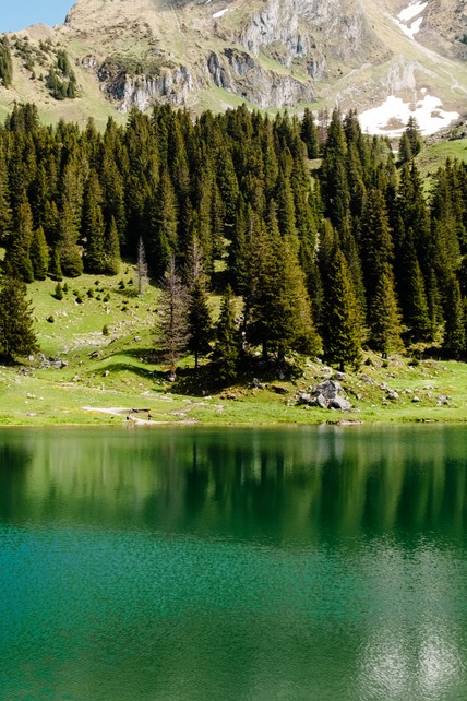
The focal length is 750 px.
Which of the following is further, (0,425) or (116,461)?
(0,425)

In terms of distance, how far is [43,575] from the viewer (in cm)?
2924

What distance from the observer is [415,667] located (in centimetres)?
2176

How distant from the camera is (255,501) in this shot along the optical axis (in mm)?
43564

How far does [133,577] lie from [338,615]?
815 cm

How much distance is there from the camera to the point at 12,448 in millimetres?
59722

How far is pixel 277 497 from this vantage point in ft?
147

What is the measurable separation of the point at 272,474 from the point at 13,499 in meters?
18.0

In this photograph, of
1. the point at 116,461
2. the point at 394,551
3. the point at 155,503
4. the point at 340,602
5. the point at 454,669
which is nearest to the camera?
the point at 454,669

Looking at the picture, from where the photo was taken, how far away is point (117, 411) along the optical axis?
78.0 metres

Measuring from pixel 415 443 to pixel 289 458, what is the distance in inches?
496

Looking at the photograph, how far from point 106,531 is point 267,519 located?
850cm

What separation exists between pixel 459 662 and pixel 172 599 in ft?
31.7

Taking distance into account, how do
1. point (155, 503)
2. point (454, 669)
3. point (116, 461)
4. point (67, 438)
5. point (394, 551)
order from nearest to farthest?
1. point (454, 669)
2. point (394, 551)
3. point (155, 503)
4. point (116, 461)
5. point (67, 438)

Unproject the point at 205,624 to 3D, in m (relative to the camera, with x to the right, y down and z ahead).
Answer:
(-0.92, 8.64, 24.72)

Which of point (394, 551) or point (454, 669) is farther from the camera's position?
point (394, 551)

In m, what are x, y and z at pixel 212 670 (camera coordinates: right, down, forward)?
(-0.60, 8.52, 20.95)

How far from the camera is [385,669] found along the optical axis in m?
21.5

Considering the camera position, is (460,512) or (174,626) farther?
(460,512)

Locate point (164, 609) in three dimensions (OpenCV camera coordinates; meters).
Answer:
(-2.34, 8.60, 25.84)

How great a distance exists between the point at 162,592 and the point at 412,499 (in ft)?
69.9

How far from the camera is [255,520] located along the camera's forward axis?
39.3 m

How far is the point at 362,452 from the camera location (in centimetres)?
6039
